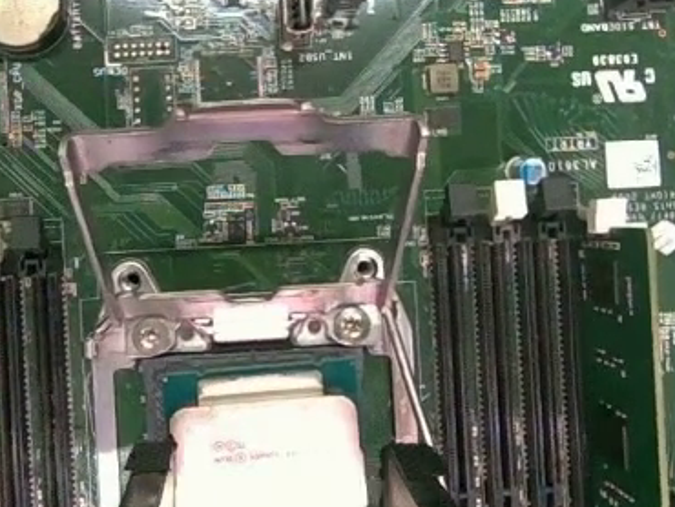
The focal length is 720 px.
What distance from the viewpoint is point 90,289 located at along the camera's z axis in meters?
0.168

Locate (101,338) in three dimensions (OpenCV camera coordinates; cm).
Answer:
(-5.6, 2.0, 16.7)

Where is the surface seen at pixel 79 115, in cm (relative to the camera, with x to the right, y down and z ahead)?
(-6.2, -3.3, 16.5)

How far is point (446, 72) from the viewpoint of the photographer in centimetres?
17.5

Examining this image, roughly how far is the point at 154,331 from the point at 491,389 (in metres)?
0.081

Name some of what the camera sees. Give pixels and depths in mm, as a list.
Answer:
- cpu [267,486]: 166 mm
- open socket [243,376]: 168 mm

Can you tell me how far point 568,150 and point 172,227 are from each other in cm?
9.8

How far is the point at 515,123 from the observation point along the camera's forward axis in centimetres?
18.0

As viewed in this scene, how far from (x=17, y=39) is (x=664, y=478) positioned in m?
0.167

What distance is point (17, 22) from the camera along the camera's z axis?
157mm

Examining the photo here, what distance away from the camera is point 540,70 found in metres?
0.180

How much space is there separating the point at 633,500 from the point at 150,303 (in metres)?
0.112

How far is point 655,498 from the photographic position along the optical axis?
0.155 metres

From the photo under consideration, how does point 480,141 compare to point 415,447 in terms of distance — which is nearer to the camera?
point 415,447

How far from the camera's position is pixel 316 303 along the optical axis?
17.1cm

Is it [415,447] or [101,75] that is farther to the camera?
[101,75]

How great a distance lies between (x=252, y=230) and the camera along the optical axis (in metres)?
0.173
